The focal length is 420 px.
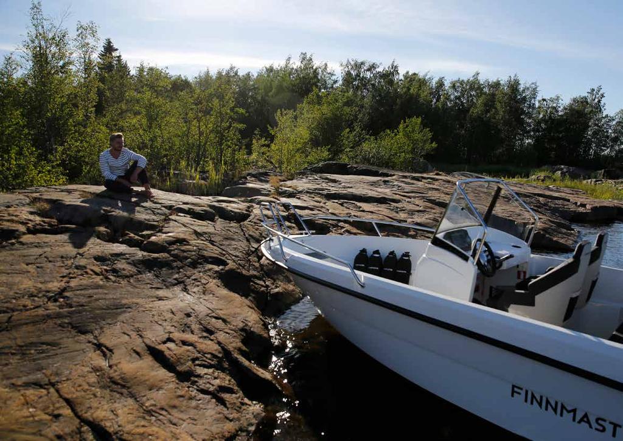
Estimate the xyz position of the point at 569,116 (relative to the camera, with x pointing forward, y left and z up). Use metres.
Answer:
(45.38, -27.62, 11.13)

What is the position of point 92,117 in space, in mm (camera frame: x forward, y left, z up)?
(14000, 7238, 3393)

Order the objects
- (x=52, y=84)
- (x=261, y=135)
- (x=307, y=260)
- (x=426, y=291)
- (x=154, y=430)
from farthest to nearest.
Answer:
(x=261, y=135) → (x=52, y=84) → (x=307, y=260) → (x=426, y=291) → (x=154, y=430)

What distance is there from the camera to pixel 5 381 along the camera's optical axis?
3207 mm

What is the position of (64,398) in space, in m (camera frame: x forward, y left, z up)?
(3.19, 1.86, -1.34)

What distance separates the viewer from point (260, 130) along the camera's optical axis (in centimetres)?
4341

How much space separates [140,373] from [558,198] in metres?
16.9

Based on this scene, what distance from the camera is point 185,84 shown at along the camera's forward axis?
45031 millimetres

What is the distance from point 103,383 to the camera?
3.43 m

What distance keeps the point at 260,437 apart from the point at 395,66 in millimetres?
51007

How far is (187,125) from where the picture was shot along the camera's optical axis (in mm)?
13508

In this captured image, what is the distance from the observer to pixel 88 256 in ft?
17.1

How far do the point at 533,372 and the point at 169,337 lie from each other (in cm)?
324

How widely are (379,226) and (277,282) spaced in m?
3.60

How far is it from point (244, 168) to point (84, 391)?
38.2 feet

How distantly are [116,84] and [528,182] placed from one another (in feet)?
86.6

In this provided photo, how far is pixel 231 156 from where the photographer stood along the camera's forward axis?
46.5 ft

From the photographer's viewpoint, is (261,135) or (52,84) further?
(261,135)

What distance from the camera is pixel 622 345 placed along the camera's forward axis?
2877mm

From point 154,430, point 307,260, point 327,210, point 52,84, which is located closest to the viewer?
point 154,430

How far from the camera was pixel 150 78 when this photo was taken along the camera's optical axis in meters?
15.3

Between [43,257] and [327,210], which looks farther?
[327,210]

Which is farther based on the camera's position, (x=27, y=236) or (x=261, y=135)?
(x=261, y=135)
